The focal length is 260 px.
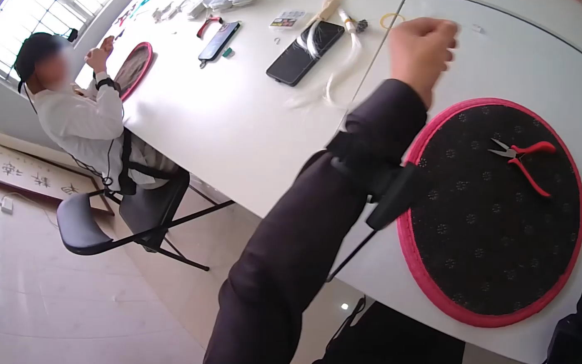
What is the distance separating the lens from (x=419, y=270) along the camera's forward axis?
25.5 centimetres

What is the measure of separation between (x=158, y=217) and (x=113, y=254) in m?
0.820

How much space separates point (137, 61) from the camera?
766mm

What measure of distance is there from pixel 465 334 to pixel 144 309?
149.6cm

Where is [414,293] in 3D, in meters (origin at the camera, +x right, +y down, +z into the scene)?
(0.143, 0.130, 0.252)

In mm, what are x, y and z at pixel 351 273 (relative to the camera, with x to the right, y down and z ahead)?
(73, 111, 291)

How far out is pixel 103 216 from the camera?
1.702 metres

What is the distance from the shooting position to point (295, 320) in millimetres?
209

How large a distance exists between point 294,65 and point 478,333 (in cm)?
50.0

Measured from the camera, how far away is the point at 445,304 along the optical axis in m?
0.230

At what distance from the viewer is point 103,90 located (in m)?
0.561

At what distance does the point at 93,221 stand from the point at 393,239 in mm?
1097

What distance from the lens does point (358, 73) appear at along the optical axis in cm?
37.9

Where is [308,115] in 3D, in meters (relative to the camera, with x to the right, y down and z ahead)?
(0.028, -0.104, 0.392)

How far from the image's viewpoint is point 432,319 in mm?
232

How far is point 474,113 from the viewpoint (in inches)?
10.87

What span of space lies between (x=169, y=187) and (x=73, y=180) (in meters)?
1.782
